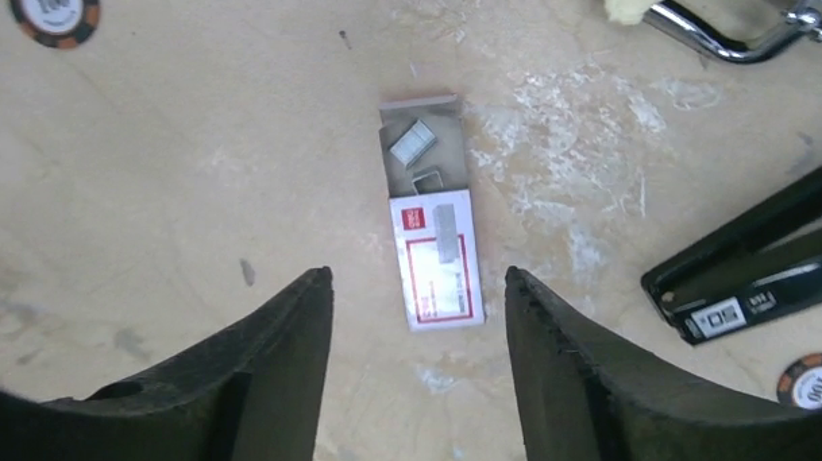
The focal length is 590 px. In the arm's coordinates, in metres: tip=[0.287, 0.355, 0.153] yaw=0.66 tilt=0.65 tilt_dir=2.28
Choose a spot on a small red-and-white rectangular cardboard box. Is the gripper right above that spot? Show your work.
Small red-and-white rectangular cardboard box: pixel (424, 140)
Going straight down, the gripper lands at: (425, 223)
Gap right in the image ≈ 0.000 m
Gap up in the image ≈ 0.037 m
Image right, in the arm's axes = (cos(yaw), sin(yaw)) = (cos(0.66), sin(0.66)) = (0.790, 0.613)
Image up, in the arm's axes = (-sin(yaw), cos(yaw)) = (-0.613, 0.790)
Move = gap right × image right + gap up × image up = 0.000 × (0.790, 0.613) + 0.037 × (-0.613, 0.790) = (-0.023, 0.029) m
New position = tip + move = (0.287, 0.355) + (-0.023, 0.029) = (0.264, 0.384) m
Length of the move = √((-0.023)² + 0.029²) = 0.037 m
Lined up (within 0.02 m)? 0.037 ≥ 0.02, so no
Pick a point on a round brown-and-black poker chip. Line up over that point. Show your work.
Round brown-and-black poker chip: pixel (54, 0)
Going straight down, the gripper lands at: (425, 223)
Gap right in the image ≈ -0.165 m
Gap up in the image ≈ 0.098 m
Image right, in the arm's axes = (cos(yaw), sin(yaw)) = (cos(0.66), sin(0.66)) = (0.790, 0.613)
Image up, in the arm's axes = (-sin(yaw), cos(yaw)) = (-0.613, 0.790)
Move = gap right × image right + gap up × image up = -0.165 × (0.790, 0.613) + 0.098 × (-0.613, 0.790) = (-0.190, -0.024) m
New position = tip + move = (0.287, 0.355) + (-0.190, -0.024) = (0.097, 0.331) m
Length of the move = √((-0.190)² + (-0.024)²) = 0.192 m
Lined up to begin with (within 0.02 m)? 0.192 ≥ 0.02, so no
